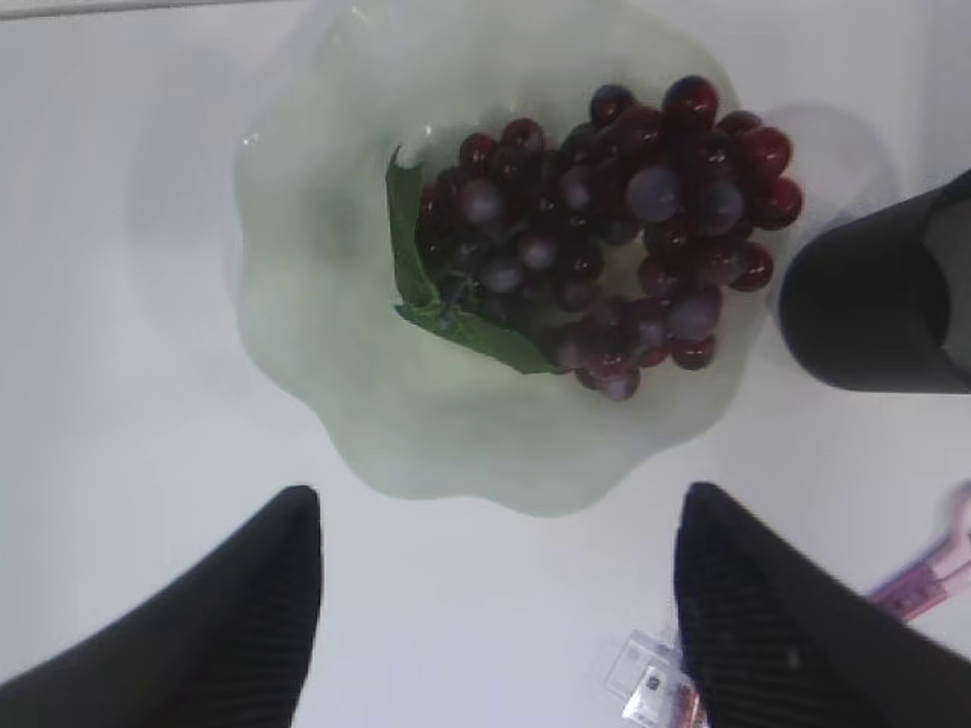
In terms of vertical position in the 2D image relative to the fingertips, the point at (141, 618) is further down.
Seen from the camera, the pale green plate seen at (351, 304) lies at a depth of 0.33 m.
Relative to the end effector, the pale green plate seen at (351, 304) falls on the left.
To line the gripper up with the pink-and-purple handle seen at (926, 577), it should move 0.20 m right and 0.16 m down.
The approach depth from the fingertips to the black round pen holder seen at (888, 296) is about 0.16 m.
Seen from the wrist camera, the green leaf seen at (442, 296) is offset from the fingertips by 0.02 m left.
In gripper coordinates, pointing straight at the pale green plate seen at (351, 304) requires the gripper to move down.
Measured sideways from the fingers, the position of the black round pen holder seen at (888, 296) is 0.14 m right.
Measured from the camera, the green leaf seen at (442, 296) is 0.30 m away.
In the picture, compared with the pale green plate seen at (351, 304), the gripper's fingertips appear lower.
